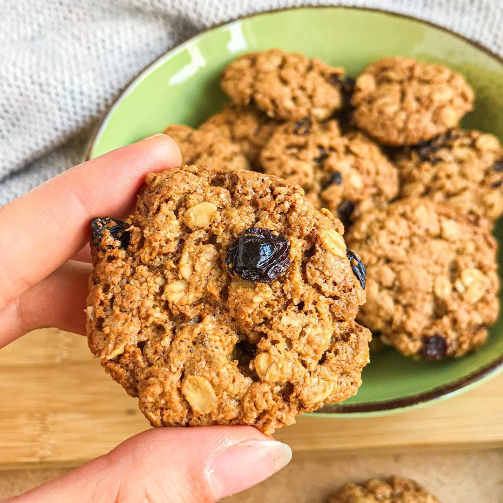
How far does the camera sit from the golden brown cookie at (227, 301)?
17.3 centimeters.
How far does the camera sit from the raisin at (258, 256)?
16.4 centimeters.
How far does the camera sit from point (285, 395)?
16.8 centimeters.
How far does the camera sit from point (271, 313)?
17.0 centimeters.
